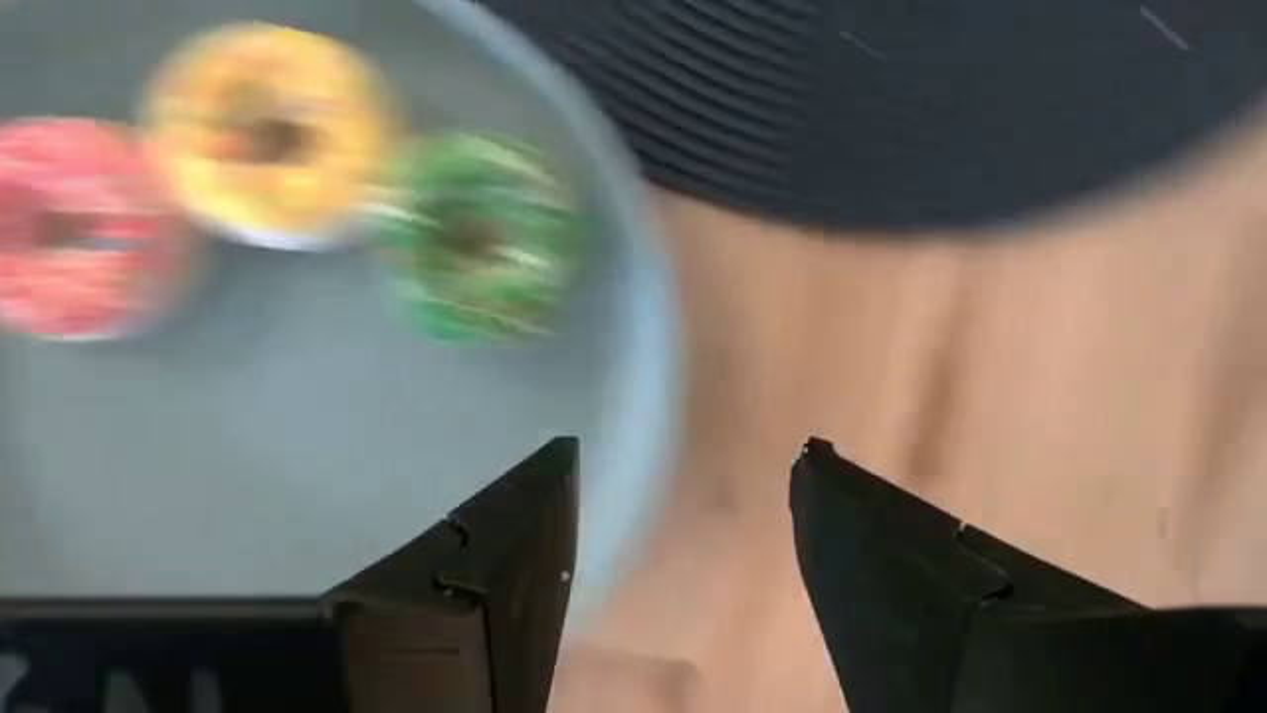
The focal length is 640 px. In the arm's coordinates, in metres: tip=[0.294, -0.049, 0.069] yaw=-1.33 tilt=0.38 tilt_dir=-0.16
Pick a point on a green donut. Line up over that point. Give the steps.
Green donut: at (472, 230)
Where the gripper would land: (637, 430)
Error right in the picture ≈ -0.042 m
Error up in the picture ≈ 0.051 m
Picture right, in the arm's axes = (cos(yaw), sin(yaw)) = (cos(-1.33), sin(-1.33)) = (0.238, -0.971)
Picture up, in the arm's axes = (-sin(yaw), cos(yaw)) = (0.971, 0.238)
Move = error right * picture right + error up * picture up = -0.042 * (0.238, -0.971) + 0.051 * (0.971, 0.238) = (0.040, 0.053) m
New position = tip + move = (0.294, -0.049) + (0.040, 0.053) = (0.334, 0.004) m
Distance to move = sqrt(0.040^2 + 0.053^2) = 0.066 m
Lined up already (within 0.02 m)? 0.066 >= 0.02, so no
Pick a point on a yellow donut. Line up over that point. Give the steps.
Yellow donut: at (268, 127)
Where the gripper would land: (637, 430)
Error right in the picture ≈ -0.087 m
Error up in the picture ≈ 0.073 m
Picture right, in the arm's axes = (cos(yaw), sin(yaw)) = (cos(-1.33), sin(-1.33)) = (0.238, -0.971)
Picture up, in the arm's axes = (-sin(yaw), cos(yaw)) = (0.971, 0.238)
Move = error right * picture right + error up * picture up = -0.087 * (0.238, -0.971) + 0.073 * (0.971, 0.238) = (0.050, 0.102) m
New position = tip + move = (0.294, -0.049) + (0.050, 0.102) = (0.344, 0.053) m
Distance to move = sqrt(0.050^2 + 0.102^2) = 0.114 m
Lined up already (within 0.02 m)? 0.114 >= 0.02, so no
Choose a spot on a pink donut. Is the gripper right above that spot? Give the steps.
Pink donut: at (80, 228)
Where the gripper would land: (637, 430)
Error right in the picture ≈ -0.128 m
Error up in the picture ≈ 0.050 m
Picture right, in the arm's axes = (cos(yaw), sin(yaw)) = (cos(-1.33), sin(-1.33)) = (0.238, -0.971)
Picture up, in the arm's axes = (-sin(yaw), cos(yaw)) = (0.971, 0.238)
Move = error right * picture right + error up * picture up = -0.128 * (0.238, -0.971) + 0.050 * (0.971, 0.238) = (0.018, 0.136) m
New position = tip + move = (0.294, -0.049) + (0.018, 0.136) = (0.312, 0.087) m
Distance to move = sqrt(0.018^2 + 0.136^2) = 0.137 m
Lined up (within 0.02 m)? 0.137 >= 0.02, so no
